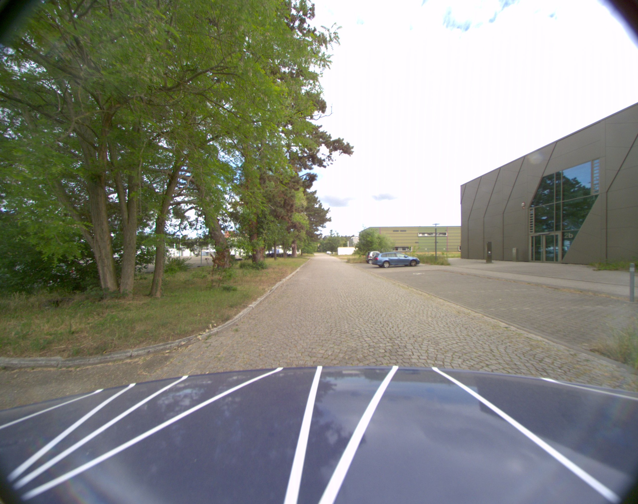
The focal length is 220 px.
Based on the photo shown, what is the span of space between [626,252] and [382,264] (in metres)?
15.1

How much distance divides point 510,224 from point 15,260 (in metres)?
31.8

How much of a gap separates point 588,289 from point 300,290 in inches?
446

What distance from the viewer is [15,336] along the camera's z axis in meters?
3.96

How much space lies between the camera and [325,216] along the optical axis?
38112 mm

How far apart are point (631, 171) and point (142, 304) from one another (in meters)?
25.9

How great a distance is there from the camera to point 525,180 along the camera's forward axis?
68.5 ft

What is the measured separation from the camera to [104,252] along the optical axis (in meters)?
5.78

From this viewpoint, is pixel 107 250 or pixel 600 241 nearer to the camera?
pixel 107 250

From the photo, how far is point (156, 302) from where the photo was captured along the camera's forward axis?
6661mm

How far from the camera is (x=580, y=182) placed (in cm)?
3890

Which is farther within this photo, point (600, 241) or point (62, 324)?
point (600, 241)

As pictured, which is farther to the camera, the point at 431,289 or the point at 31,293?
the point at 431,289

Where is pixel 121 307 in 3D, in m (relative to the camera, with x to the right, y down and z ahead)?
(-5.20, 1.37, 5.86)

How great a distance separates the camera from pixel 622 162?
1401 cm

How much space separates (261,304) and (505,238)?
2637 cm

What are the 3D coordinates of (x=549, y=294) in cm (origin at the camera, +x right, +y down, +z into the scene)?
(834, 146, 815)

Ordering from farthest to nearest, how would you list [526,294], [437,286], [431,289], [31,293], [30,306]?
[437,286], [431,289], [526,294], [31,293], [30,306]

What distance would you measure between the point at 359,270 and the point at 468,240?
18270 mm

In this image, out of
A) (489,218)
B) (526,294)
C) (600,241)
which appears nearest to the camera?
(526,294)

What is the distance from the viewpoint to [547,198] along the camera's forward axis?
129ft

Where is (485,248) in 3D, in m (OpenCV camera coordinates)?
(19.10, -0.74, 25.89)

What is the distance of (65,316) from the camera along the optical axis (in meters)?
5.15
